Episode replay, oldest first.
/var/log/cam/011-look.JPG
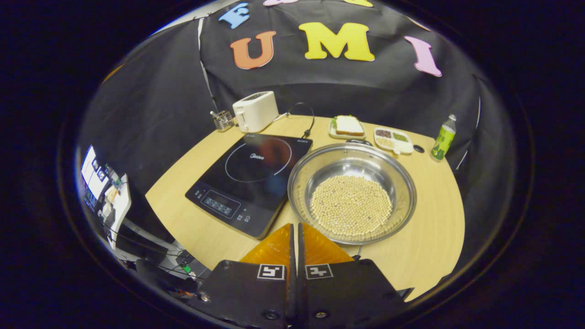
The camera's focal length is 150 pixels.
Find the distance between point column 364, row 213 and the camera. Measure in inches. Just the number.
11.2

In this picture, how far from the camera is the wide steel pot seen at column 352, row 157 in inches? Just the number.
14.5

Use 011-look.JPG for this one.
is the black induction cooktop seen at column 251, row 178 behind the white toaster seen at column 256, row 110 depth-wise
nope

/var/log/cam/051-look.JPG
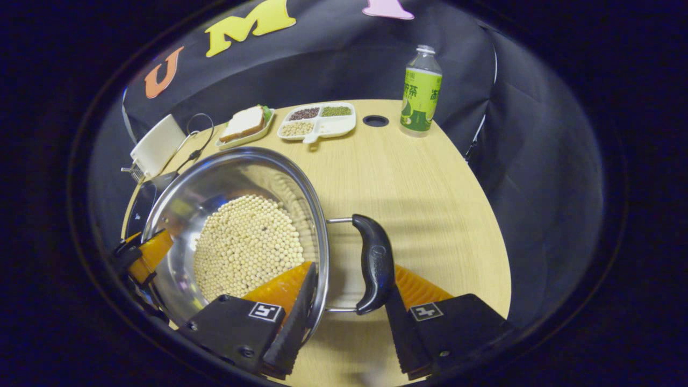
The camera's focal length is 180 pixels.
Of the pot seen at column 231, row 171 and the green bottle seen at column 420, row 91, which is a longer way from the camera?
green bottle

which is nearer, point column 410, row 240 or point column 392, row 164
point column 410, row 240

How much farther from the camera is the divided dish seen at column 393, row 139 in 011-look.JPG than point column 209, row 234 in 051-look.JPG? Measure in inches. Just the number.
11.2

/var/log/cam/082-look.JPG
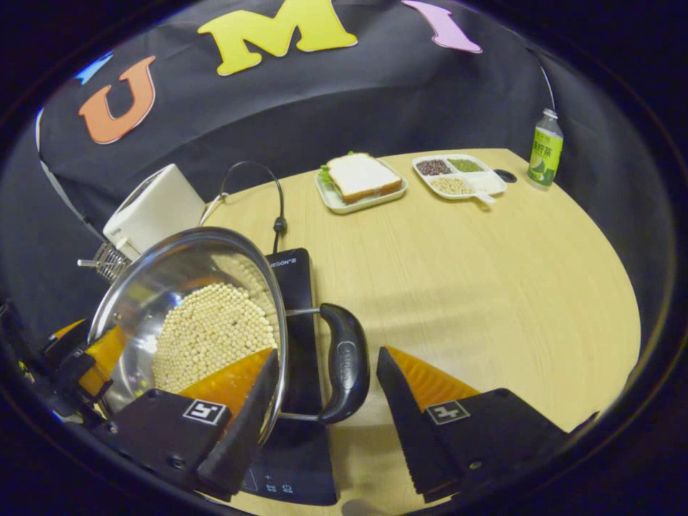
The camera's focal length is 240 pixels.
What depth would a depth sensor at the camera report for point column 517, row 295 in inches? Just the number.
8.9

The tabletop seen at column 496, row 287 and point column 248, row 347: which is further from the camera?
tabletop seen at column 496, row 287

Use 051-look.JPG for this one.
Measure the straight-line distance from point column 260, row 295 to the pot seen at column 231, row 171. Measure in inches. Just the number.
6.9

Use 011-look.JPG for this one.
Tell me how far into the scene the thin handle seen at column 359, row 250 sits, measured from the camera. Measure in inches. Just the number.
8.9

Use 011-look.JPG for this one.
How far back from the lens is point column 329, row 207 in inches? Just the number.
12.3

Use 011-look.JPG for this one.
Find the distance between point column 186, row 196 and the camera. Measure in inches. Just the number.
11.7

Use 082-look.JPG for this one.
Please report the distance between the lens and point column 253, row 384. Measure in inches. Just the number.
3.7

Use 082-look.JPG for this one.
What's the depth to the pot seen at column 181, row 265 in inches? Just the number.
8.9

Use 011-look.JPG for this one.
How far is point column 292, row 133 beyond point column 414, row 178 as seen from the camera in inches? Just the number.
9.7

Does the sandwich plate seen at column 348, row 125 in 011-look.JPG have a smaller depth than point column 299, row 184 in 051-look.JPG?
nope

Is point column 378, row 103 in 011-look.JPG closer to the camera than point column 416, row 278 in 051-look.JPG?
nope

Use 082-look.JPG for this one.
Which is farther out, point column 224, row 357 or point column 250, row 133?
point column 250, row 133

